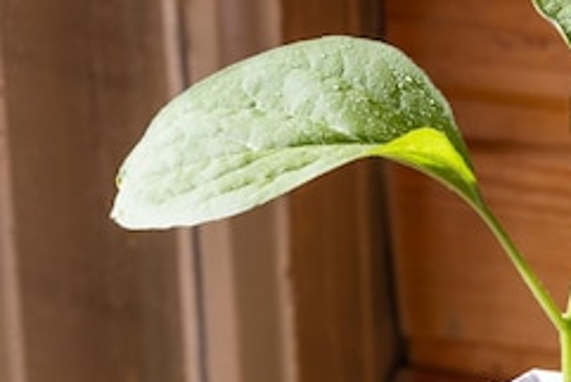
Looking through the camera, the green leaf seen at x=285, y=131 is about 59.3 centimetres away.
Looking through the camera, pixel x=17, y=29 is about 78.0 centimetres away.
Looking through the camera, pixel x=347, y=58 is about 61.1 centimetres away.
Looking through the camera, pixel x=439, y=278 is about 94.3 centimetres away.
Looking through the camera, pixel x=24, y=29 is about 78.3 centimetres away.
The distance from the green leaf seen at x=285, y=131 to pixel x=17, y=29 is 20.4 centimetres.
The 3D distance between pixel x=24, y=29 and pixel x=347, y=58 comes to 19.2 centimetres.
